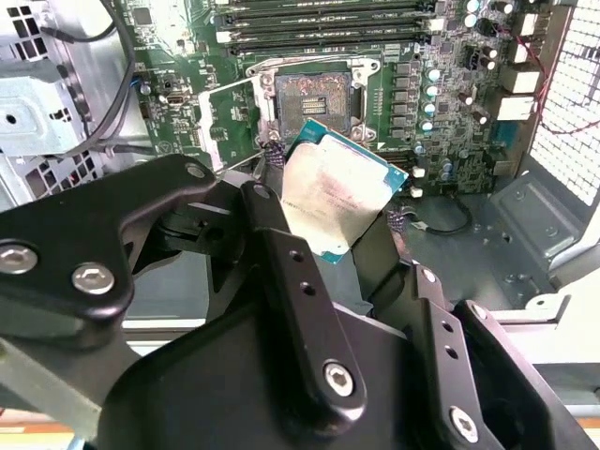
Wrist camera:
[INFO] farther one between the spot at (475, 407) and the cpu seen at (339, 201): cpu seen at (339, 201)
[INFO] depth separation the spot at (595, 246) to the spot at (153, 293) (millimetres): 48
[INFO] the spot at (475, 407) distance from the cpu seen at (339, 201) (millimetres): 89
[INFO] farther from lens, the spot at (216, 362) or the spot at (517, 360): spot at (517, 360)
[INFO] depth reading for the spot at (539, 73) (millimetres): 256
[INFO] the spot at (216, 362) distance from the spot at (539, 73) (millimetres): 295
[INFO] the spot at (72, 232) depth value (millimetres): 67
